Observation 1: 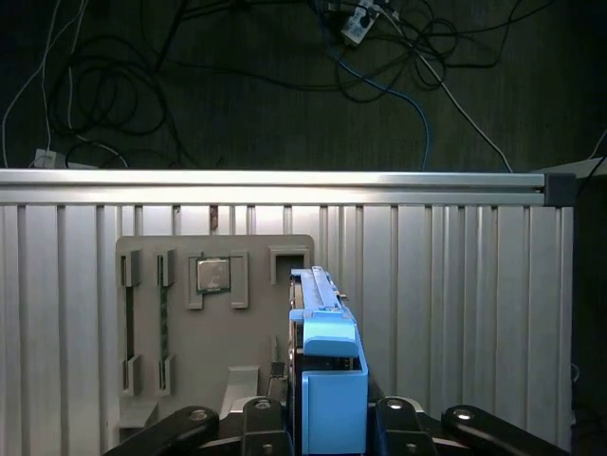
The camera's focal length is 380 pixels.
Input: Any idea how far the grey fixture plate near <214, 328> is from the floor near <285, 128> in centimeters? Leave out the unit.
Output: 93.5
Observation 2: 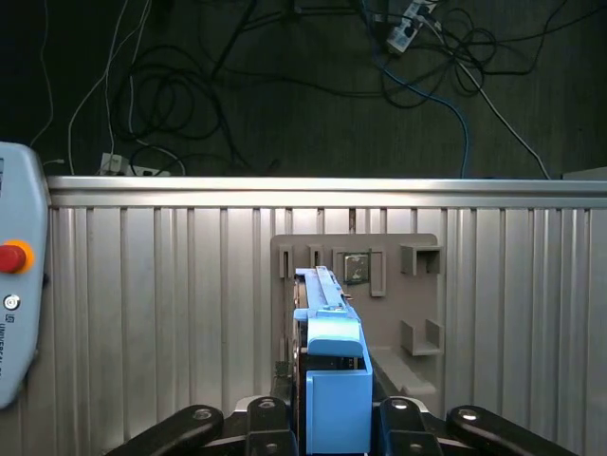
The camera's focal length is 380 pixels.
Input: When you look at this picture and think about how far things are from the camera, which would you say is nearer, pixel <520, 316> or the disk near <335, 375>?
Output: disk near <335, 375>
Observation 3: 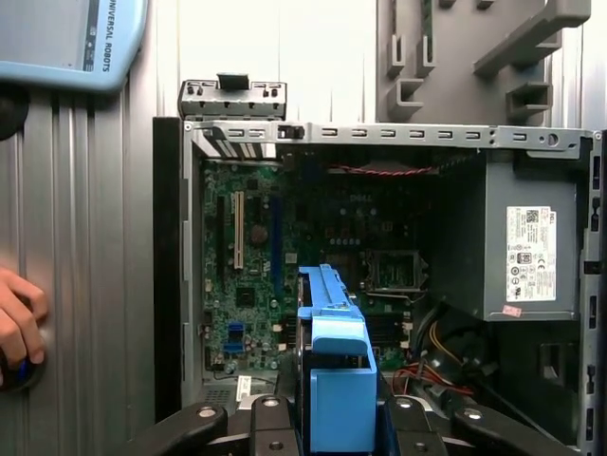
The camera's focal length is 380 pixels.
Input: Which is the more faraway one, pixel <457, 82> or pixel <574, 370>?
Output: pixel <457, 82>
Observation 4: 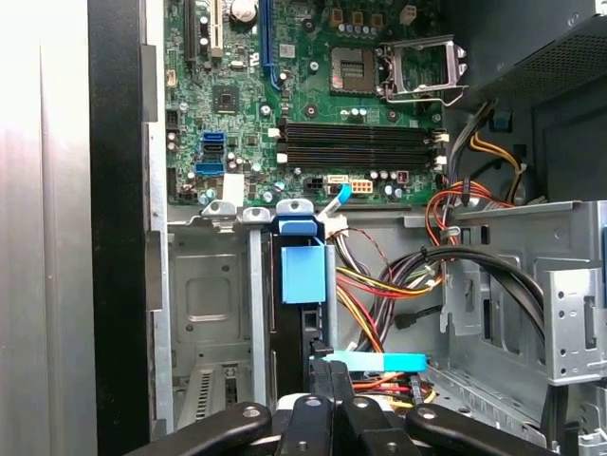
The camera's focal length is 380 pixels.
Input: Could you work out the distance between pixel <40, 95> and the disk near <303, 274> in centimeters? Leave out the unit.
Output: 27.5
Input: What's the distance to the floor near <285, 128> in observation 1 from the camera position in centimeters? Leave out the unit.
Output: 122.1
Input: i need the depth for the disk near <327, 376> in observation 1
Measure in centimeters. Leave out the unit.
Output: 11.1
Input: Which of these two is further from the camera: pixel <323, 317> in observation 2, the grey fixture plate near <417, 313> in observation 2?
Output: grey fixture plate near <417, 313> in observation 2
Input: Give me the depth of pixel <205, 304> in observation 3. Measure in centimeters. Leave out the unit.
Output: 42.7
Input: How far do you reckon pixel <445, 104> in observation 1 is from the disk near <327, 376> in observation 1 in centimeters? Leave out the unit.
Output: 132.5
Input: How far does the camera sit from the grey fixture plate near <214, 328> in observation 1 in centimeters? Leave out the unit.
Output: 39.6
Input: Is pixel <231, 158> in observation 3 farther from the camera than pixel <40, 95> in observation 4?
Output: yes
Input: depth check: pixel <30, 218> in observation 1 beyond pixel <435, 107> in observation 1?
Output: no
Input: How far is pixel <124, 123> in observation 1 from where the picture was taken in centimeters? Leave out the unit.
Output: 118.4
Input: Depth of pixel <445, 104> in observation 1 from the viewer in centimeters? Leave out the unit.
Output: 125.6
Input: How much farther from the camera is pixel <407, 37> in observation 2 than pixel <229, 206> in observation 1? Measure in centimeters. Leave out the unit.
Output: 83.2
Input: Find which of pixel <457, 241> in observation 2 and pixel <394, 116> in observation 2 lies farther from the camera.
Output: pixel <394, 116> in observation 2
